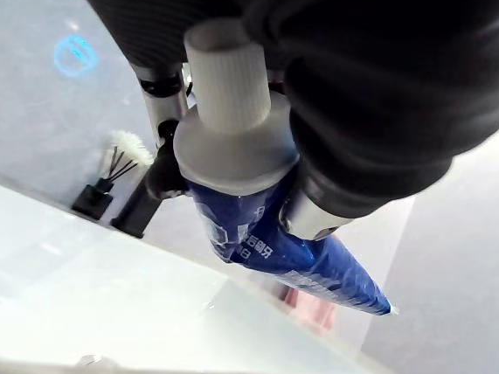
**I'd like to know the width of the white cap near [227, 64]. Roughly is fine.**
2 cm

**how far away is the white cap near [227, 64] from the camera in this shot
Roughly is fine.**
7 cm

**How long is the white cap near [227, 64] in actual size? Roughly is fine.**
3 cm

